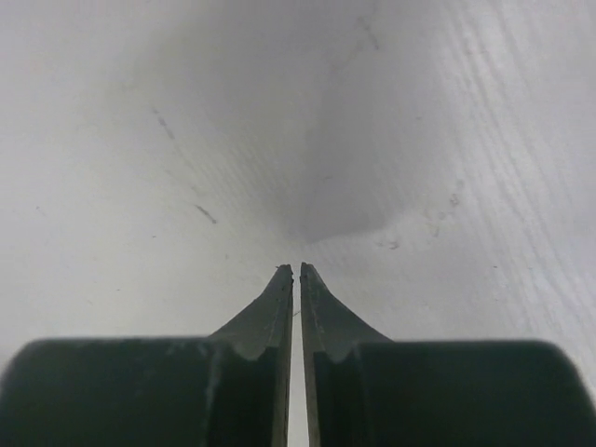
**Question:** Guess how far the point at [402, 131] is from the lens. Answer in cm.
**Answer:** around 12.9 centimeters

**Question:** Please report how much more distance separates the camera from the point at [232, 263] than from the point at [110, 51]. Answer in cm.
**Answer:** around 4.2 centimeters

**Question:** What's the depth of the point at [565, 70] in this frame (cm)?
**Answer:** around 10.9 centimeters

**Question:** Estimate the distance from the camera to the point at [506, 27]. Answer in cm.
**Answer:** around 10.7 centimeters

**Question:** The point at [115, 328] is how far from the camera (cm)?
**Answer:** around 23.5 centimeters

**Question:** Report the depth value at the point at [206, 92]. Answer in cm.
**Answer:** around 13.9 centimeters

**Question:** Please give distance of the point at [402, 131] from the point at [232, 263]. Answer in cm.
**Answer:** around 10.1 centimeters

